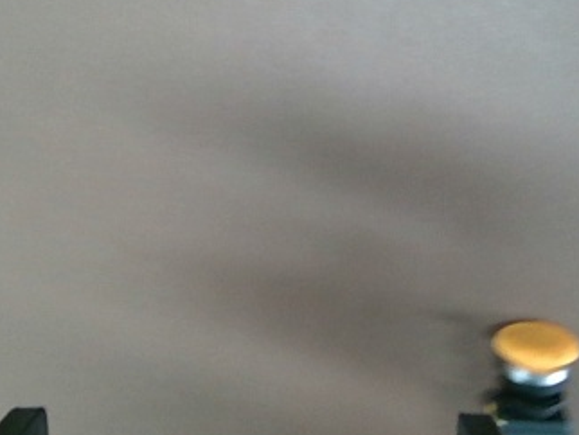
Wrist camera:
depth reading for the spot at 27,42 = 36.2 cm
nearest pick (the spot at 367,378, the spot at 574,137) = the spot at 574,137
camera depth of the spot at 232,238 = 37.0 cm
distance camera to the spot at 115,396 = 40.6 cm
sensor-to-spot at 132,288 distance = 38.7 cm
